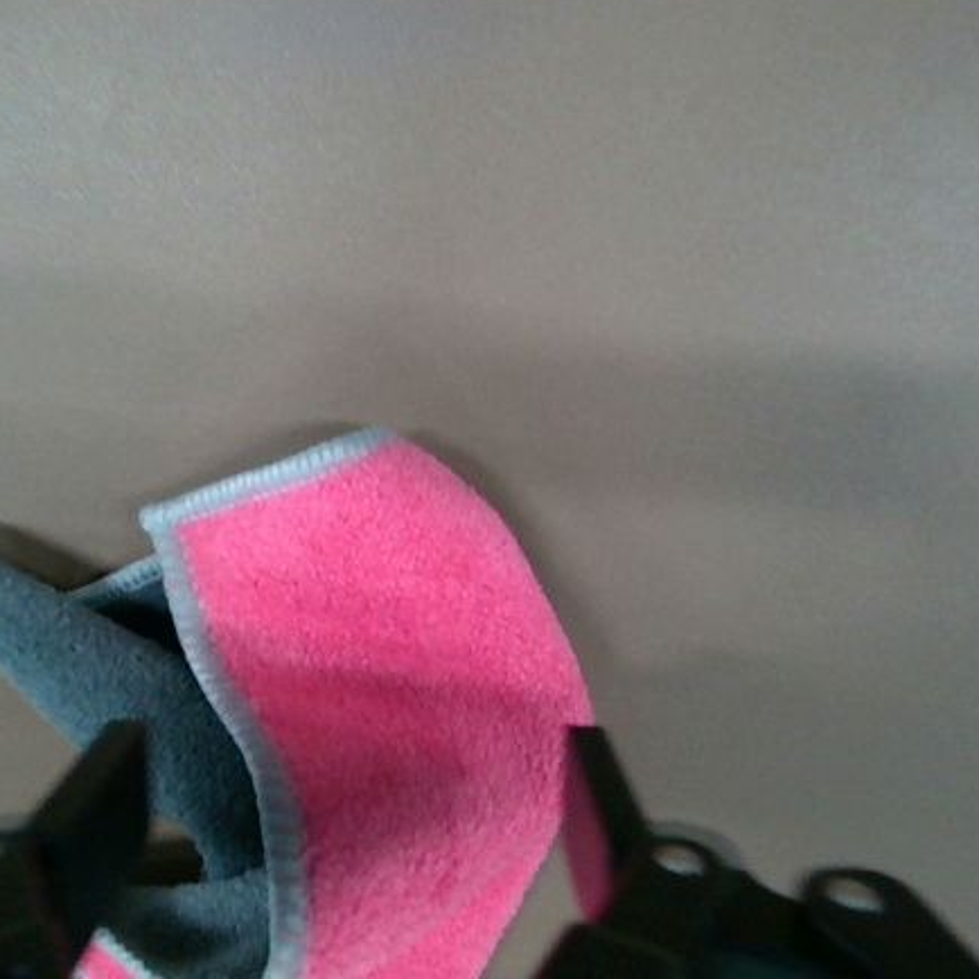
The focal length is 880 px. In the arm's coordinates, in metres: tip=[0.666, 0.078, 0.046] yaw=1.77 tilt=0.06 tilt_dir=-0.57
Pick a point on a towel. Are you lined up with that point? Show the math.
Towel: pixel (373, 664)
Spot straight below the gripper: (363, 758)
Error right in the image ≈ 0.001 m
Error up in the image ≈ 0.011 m
Image right, in the arm's axes = (cos(yaw), sin(yaw)) = (cos(1.77), sin(1.77)) = (-0.198, 0.980)
Image up, in the arm's axes = (-sin(yaw), cos(yaw)) = (-0.980, -0.198)
Move = error right · image right + error up · image up = 0.001 · (-0.198, 0.980) + 0.011 · (-0.980, -0.198) = (-0.011, -0.001) m
Target = tip + move = (0.666, 0.078) + (-0.011, -0.001) = (0.655, 0.077) m
Length of the move = √((-0.011)² + (-0.001)²) = 0.011 m
Lined up (within 0.02 m)? 0.011 < 0.02, so yes
